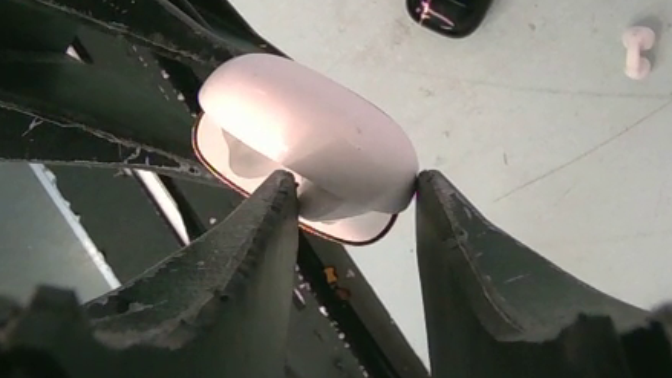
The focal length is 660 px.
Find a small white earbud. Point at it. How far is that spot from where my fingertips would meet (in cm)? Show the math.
Where the fingertips would meet: at (354, 181), depth ≈ 14.9 cm
Small white earbud: at (637, 35), depth ≈ 33.8 cm
Ahead = object depth - fingertip depth = 33.8 - 14.9 = 18.9 cm
Right of the fingertips ≈ 14.4 cm
Down from the fingertips ≈ -5.2 cm
Straight-line distance = sqrt(ahead^2 + right^2 + down^2) = sqrt(18.9^2 + 14.4^2 + (-5.2)^2) = 24.3 cm
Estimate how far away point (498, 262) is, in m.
0.09
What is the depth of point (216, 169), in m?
0.16
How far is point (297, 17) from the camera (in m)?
0.39
